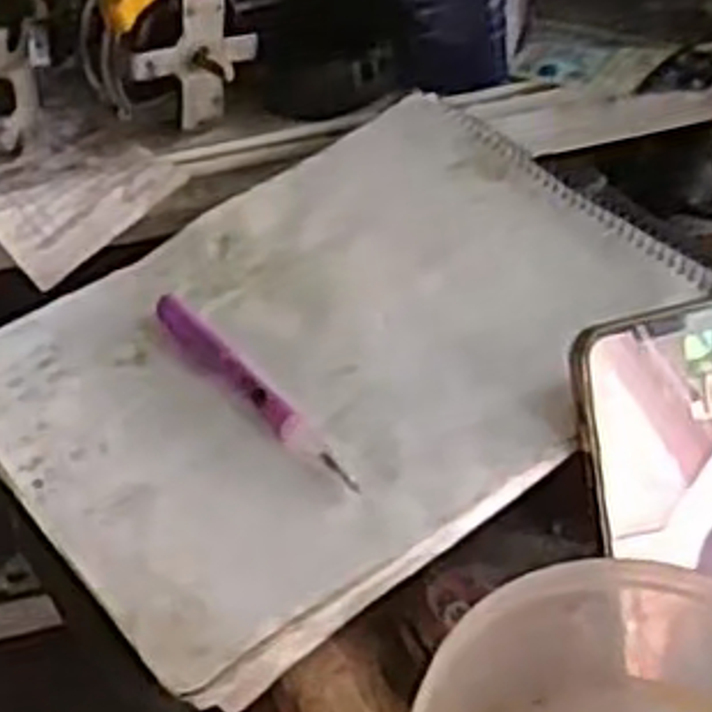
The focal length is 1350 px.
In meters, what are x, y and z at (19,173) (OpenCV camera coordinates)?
(-0.182, -0.098, 0.719)

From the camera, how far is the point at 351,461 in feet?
1.872

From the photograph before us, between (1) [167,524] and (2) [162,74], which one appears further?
(2) [162,74]

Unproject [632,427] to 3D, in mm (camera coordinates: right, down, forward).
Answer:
(115, 30, 574)

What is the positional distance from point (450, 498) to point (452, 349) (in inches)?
3.41

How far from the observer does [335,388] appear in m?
0.603

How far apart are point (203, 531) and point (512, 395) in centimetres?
14.5

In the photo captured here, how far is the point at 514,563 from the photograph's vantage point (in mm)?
617

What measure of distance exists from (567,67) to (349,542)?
35.4 centimetres

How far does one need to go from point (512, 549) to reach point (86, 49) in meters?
0.354

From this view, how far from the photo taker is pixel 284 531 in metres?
0.548

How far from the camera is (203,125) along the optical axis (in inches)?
29.22

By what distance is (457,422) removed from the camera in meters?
0.579

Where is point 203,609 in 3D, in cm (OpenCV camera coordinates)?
(-6.0, 10.0, 52.6)

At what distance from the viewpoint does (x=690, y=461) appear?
0.586 metres

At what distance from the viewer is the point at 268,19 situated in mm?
848

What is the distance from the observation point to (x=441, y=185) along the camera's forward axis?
688 mm

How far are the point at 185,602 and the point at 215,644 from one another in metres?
0.024

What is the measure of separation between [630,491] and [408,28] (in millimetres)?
302
